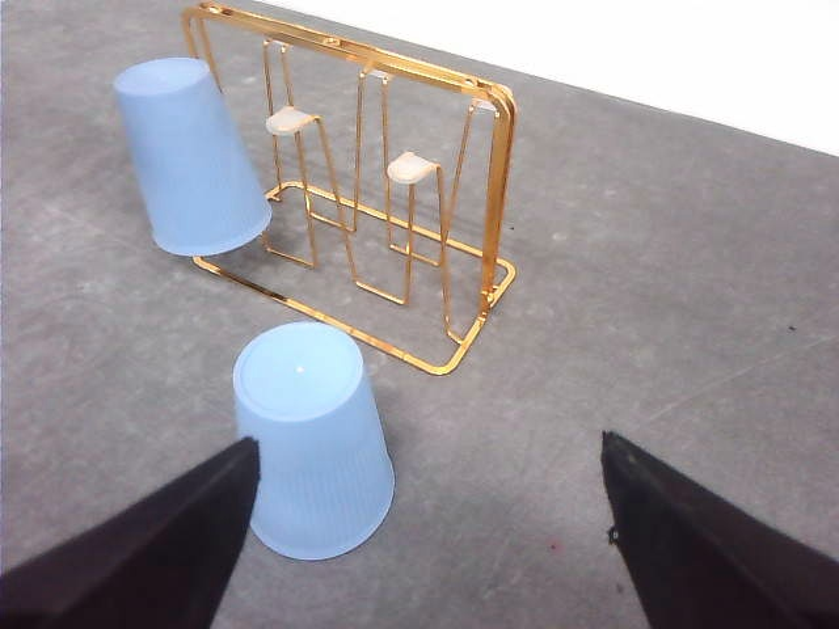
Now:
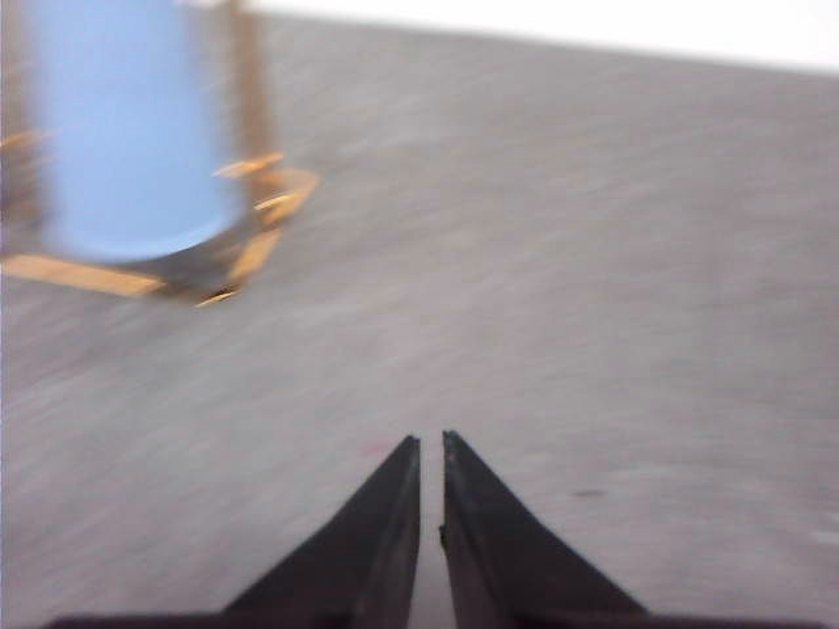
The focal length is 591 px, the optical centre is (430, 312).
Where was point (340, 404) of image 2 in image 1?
[524, 495]
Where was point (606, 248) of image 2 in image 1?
[785, 395]
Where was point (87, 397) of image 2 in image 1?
hidden
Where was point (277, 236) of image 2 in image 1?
[490, 319]
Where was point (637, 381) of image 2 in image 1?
hidden
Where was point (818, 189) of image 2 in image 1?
out of view
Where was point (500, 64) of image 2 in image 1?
[720, 153]
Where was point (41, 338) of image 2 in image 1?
hidden
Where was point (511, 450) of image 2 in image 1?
hidden
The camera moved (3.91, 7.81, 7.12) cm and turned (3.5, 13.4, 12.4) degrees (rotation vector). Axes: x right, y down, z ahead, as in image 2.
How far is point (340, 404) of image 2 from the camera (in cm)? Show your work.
In image 1: (524, 495)
Lens distortion: small
Without the rotation = (524, 495) rotated by (-3.5, -13.4, -12.4) degrees = (428, 522)
Parallax in y = 522 - 404 = 118 px
Pixels from centre = 522 - 312 = 210 px
Depth = (focal length * move down - pixels from centre * move ahead) / parallax = (591 * 7.81 - 210 * 7.12) / 118 = (4615.71 - 1495.2) / 118 = 3120.51 / 118 = 26.4 cm
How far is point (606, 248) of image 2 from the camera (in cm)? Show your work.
In image 1: (785, 395)
Lens distortion: small
Without the rotation = (785, 395) rotated by (-3.5, -13.4, -12.4) degrees = (632, 365)
Parallax in y = 365 - 248 = 117 px
Pixels from centre = 365 - 312 = 53 px
Depth = (focal length * move down - pixels from centre * move ahead) / parallax = (591 * 7.81 - 53 * 7.12) / 117 = (4615.71 - 377.36) / 117 = 4238.35 / 117 = 36.2 cm
